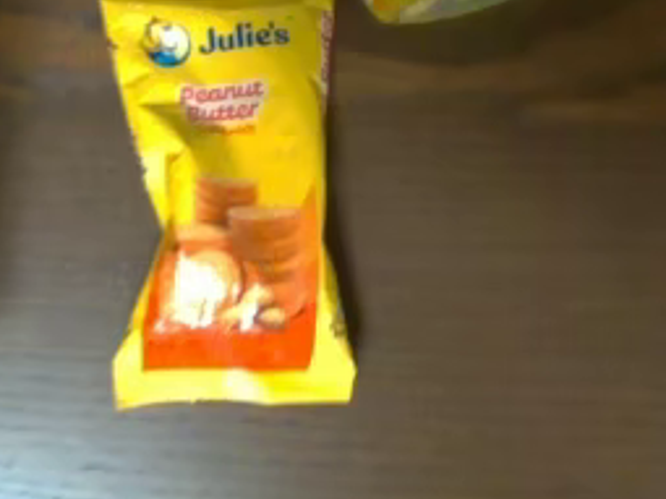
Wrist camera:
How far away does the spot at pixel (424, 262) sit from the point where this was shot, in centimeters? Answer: 25.2cm
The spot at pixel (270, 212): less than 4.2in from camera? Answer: no
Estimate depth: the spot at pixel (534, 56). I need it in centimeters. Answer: 25.4cm
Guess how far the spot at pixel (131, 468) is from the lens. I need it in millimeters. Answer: 244mm
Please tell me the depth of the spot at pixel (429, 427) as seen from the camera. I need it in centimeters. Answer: 25.4cm
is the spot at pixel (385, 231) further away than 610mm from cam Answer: no
